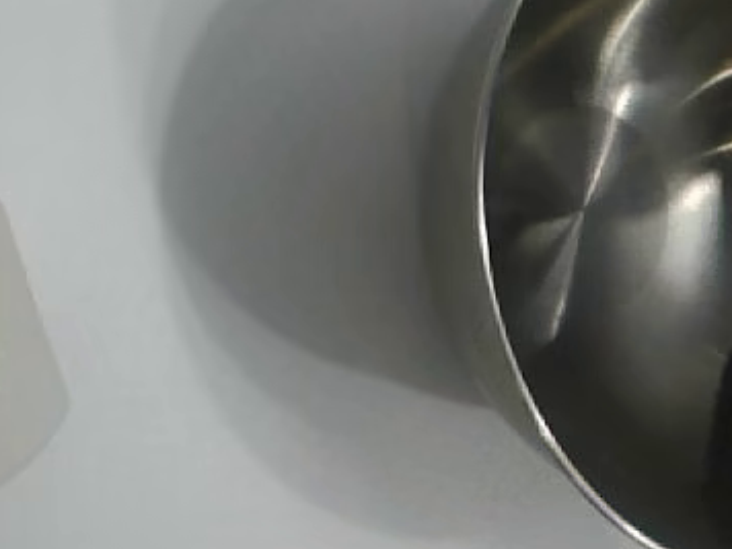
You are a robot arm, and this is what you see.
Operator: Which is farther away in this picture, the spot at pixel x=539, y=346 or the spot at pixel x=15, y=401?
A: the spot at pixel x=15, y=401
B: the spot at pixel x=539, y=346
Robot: B
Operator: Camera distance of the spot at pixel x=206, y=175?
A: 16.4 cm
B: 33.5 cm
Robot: B
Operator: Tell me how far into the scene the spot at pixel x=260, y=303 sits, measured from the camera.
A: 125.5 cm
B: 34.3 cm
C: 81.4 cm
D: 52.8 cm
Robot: B
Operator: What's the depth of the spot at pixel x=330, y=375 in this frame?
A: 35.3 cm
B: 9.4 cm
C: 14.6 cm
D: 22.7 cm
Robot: A
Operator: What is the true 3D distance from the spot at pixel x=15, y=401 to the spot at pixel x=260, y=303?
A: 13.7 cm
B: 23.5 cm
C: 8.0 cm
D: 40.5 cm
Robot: C
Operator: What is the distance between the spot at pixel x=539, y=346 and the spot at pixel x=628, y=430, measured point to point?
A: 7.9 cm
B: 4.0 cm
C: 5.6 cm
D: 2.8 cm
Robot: B
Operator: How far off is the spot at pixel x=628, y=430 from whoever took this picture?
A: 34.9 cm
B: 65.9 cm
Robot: A
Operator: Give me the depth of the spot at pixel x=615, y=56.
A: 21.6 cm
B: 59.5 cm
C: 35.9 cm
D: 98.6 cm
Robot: C
